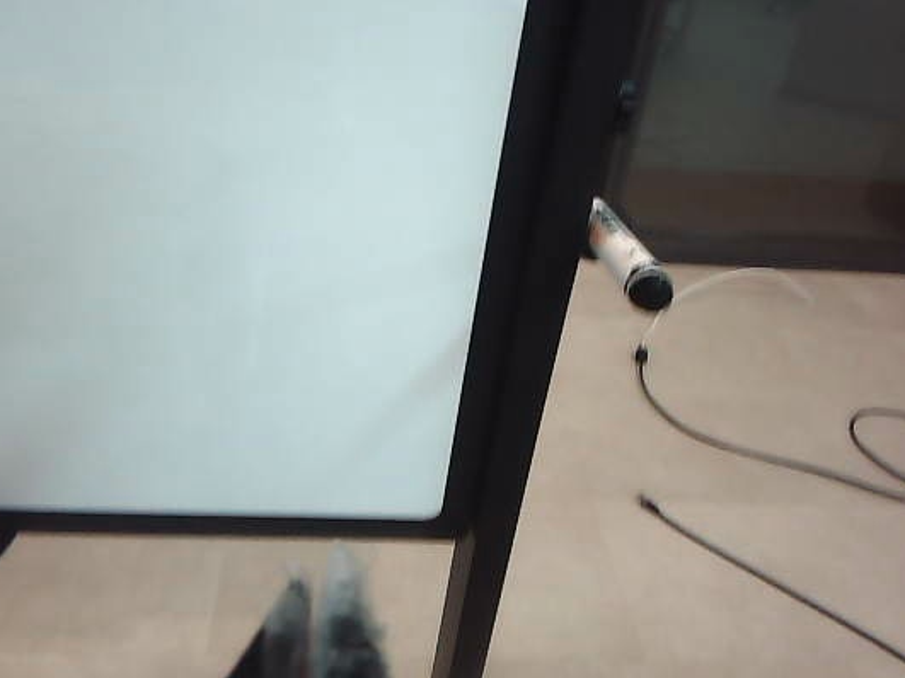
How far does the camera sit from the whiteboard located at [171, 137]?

The whiteboard located at [171, 137] sits about 29.0 cm away.

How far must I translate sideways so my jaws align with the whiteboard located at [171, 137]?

It comes to 7.8 cm to the left.

